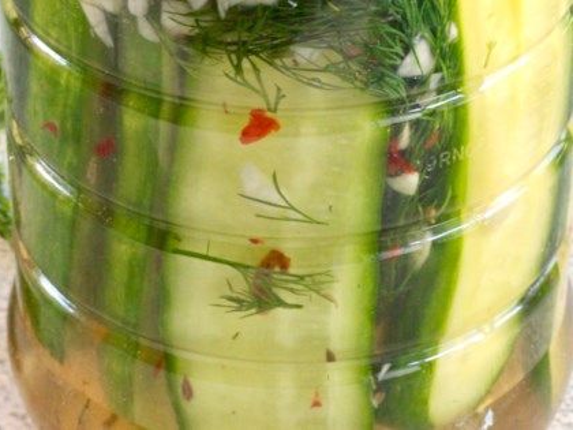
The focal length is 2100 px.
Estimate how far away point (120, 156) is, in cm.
41.3
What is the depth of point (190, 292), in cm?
41.8
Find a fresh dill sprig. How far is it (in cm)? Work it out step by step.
Location: (266, 285)
Edge pixels: (172, 251), (333, 298)
Span in pixels = √((333 - 172)² + (298 - 251)²) = 168 px
Physical span ≈ 3.3 cm
Distance from the camera = focal length · physical span / span in pixels = 2100 · 3.3 / 168 = 41.2 cm
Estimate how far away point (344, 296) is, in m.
0.41
